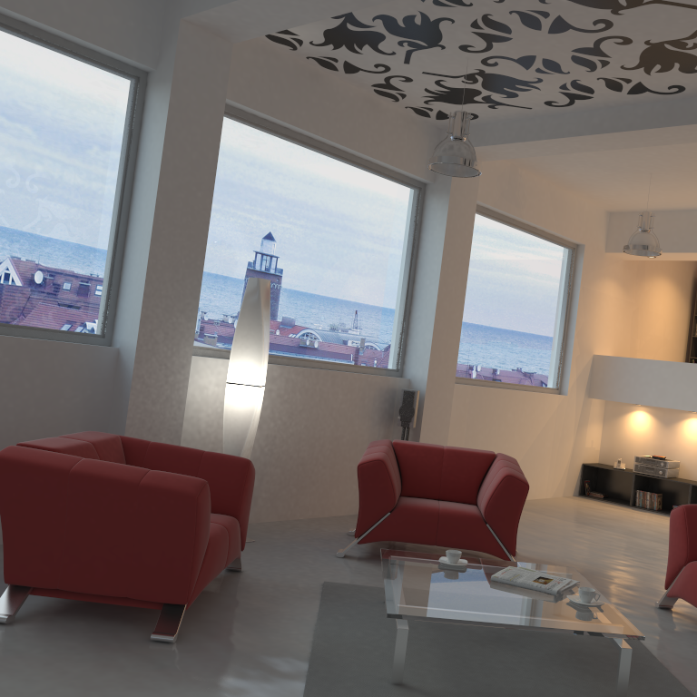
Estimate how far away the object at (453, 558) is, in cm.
425.8
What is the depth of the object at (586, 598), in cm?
380.0
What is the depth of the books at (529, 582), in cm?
406.2
